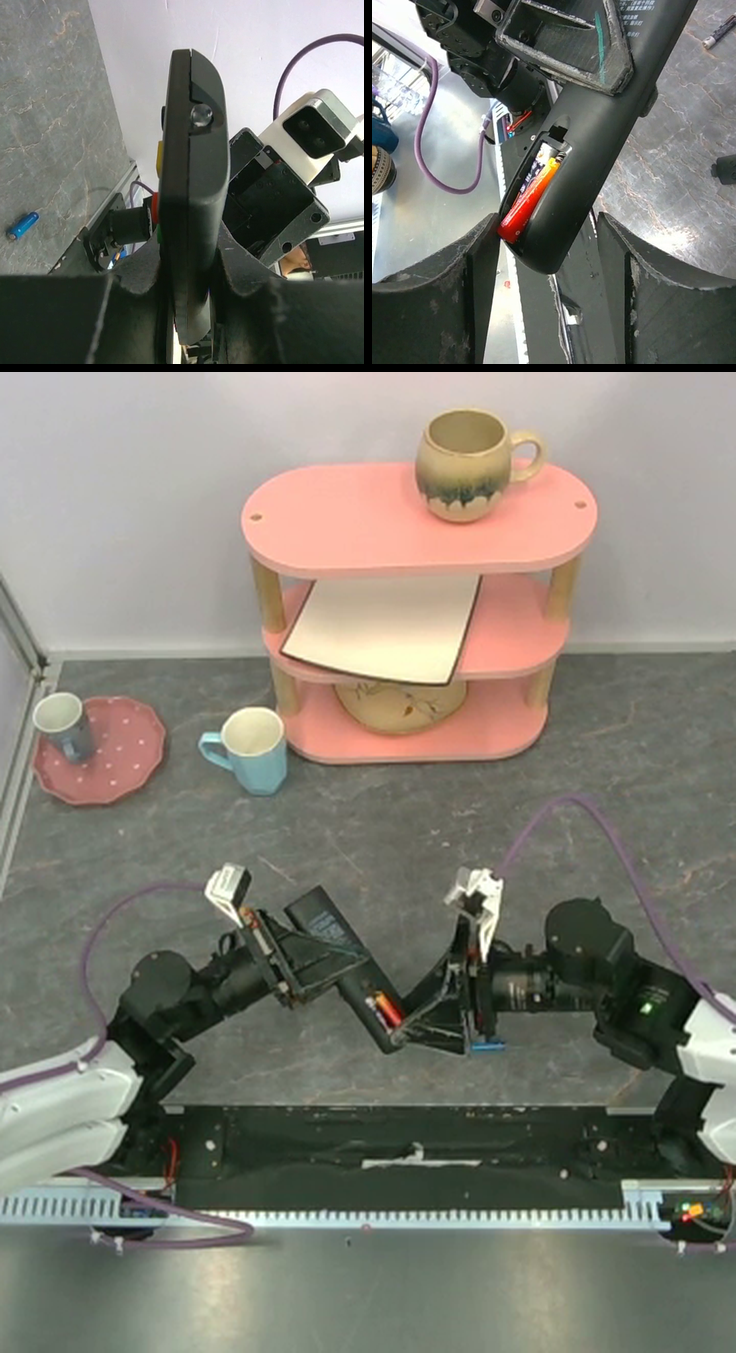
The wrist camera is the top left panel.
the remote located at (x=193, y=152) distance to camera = 5.9 cm
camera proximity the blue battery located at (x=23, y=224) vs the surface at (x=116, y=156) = the blue battery located at (x=23, y=224)
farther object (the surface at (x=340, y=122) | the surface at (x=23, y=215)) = the surface at (x=23, y=215)
